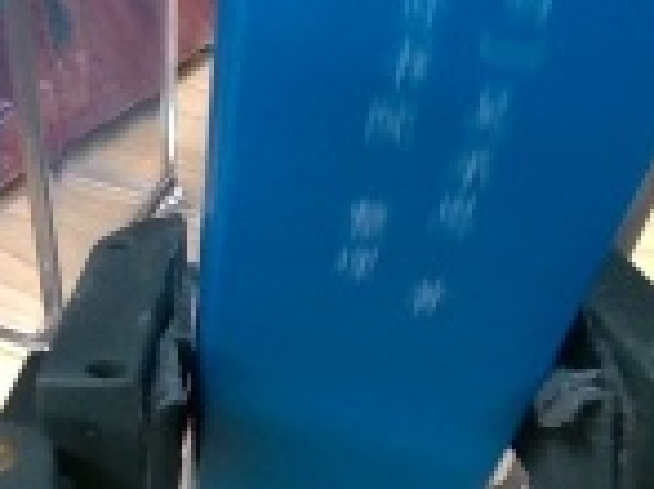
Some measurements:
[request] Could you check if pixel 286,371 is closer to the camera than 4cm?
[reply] No.
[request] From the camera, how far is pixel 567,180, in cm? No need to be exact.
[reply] 6cm.
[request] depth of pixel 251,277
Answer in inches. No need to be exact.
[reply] 3in.
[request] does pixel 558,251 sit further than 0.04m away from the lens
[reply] Yes.
